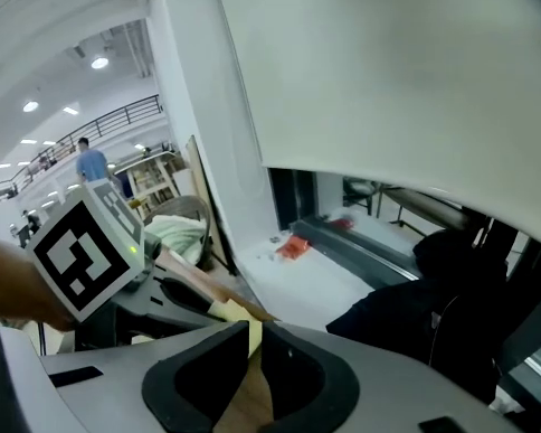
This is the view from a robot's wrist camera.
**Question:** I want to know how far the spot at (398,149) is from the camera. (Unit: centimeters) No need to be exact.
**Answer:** approximately 25 cm

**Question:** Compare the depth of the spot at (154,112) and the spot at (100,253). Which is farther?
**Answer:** the spot at (154,112)

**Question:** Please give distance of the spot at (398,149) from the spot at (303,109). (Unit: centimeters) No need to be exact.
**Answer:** approximately 25 cm

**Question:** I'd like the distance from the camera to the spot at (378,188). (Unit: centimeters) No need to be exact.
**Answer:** approximately 113 cm

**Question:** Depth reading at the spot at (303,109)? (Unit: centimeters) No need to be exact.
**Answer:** approximately 40 cm

